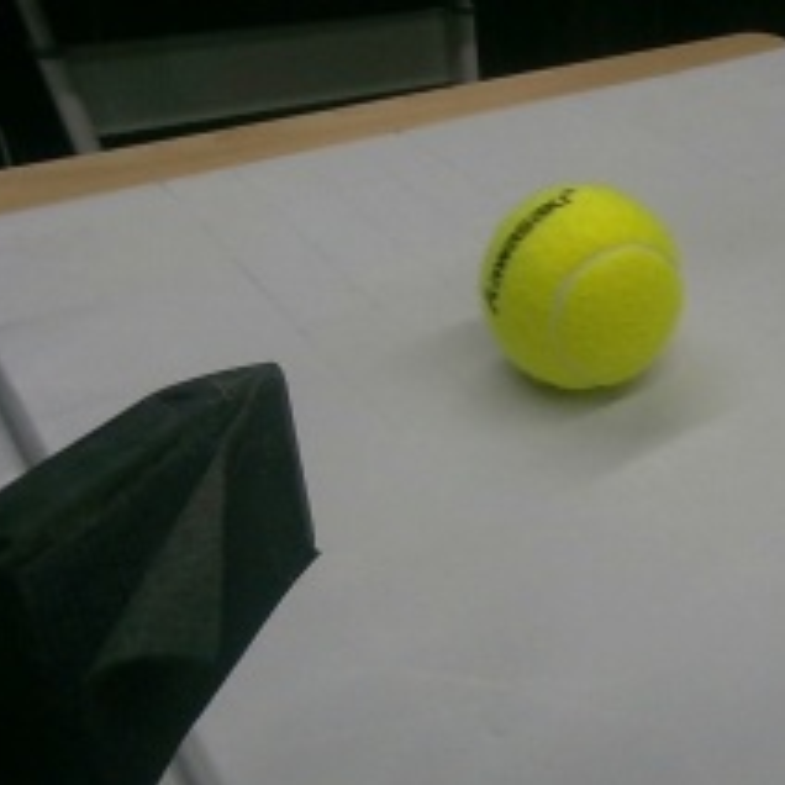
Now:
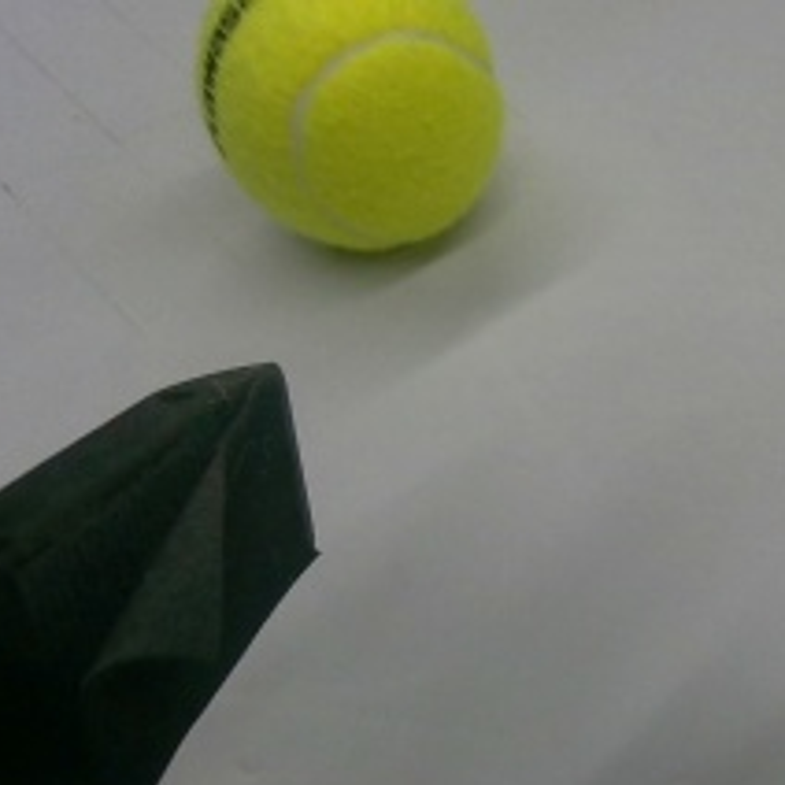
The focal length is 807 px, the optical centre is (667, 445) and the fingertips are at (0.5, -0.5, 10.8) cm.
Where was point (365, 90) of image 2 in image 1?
[609, 276]
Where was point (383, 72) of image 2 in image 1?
[621, 266]
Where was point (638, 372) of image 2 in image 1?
[772, 487]
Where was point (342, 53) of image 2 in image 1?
[598, 253]
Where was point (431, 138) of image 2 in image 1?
[643, 312]
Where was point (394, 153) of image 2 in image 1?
[617, 319]
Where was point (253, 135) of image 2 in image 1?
[527, 299]
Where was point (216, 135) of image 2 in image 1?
[493, 299]
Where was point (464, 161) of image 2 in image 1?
[658, 330]
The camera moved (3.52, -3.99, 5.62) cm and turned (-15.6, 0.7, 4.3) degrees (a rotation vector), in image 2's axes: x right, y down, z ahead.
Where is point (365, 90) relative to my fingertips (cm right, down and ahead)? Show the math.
In image 1: (609, 276)
Lens distortion: small
Without the rotation = (609, 276) rotated by (15.6, -0.7, -4.3) degrees = (570, 32)
Parallax in x = 570 - 365 = 205 px
Pixels from centre = 570 - 667 = -97 px
Depth = (focal length * move right - pixels from centre * move ahead) / parallax = (807 * 3.52 - (-97) * 5.62) / 205 = (2840.64 - (-545.14)) / 205 = 3385.78 / 205 = 16.5 cm
Right of the camera = (x - centre x) * depth / focal length = (365 - 667) * 16.5 / 807 = -6.2 cm
Down from the camera = (y - centre y) * depth / focal length = (90 - 445) * 16.5 / 807 = -7.3 cm
Offset = (right, down, depth) - fingertips = (-6.2, -7.3, 16.5) - (0.5, -0.5, 10.8) = (-6.7, -6.8, 5.7) cm
Between the fingers? no
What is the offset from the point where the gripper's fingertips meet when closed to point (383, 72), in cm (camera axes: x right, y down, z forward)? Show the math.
In image 1: (621, 266)
Lens distortion: small
Without the rotation = (621, 266) rotated by (15.6, -0.7, -4.3) degrees = (582, 19)
Parallax in x = 582 - 383 = 199 px
Pixels from centre = 582 - 667 = -85 px
Depth = (focal length * move right - pixels from centre * move ahead) / parallax = (807 * 3.52 - (-85) * 5.62) / 199 = (2840.64 - (-477.7)) / 199 = 3318.34 / 199 = 16.7 cm
Right of the camera = (x - centre x) * depth / focal length = (383 - 667) * 16.7 / 807 = -5.9 cm
Down from the camera = (y - centre y) * depth / focal length = (72 - 445) * 16.7 / 807 = -7.7 cm
Offset = (right, down, depth) - fingertips = (-5.9, -7.7, 16.7) - (0.5, -0.5, 10.8) = (-6.4, -7.2, 5.9) cm
Between the fingers? no
